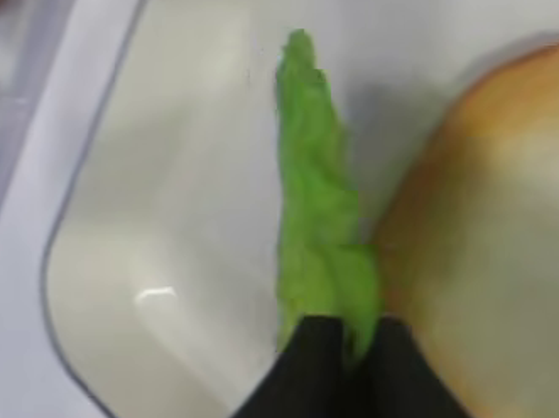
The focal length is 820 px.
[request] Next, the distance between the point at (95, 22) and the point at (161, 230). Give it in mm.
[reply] About 66 mm
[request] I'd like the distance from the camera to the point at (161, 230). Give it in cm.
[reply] About 25.5 cm
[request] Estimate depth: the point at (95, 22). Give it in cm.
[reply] About 25.7 cm
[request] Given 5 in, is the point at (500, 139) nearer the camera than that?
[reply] Nope
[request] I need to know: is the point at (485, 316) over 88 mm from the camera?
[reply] Yep
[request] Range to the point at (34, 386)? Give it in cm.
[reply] About 30.3 cm
